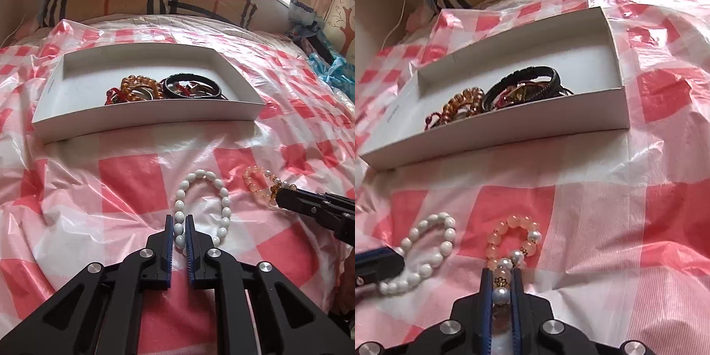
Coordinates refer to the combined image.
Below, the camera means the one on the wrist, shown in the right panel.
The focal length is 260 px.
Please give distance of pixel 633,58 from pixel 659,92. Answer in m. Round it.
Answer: The real-world distance between pixel 633,58 and pixel 659,92 is approximately 0.06 metres.
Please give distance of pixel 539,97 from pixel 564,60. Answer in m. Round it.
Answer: The real-world distance between pixel 539,97 and pixel 564,60 is approximately 0.09 metres.
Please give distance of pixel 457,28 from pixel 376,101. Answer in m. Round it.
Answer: The real-world distance between pixel 457,28 and pixel 376,101 is approximately 0.26 metres.
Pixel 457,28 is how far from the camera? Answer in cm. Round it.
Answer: From where the picture was taken, pixel 457,28 is about 55 centimetres away.
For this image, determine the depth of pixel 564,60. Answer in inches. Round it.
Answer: From the viewpoint of this photo, pixel 564,60 is 10 inches away.
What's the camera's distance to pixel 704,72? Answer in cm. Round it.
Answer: In this image, the depth of pixel 704,72 is roughly 15 centimetres.
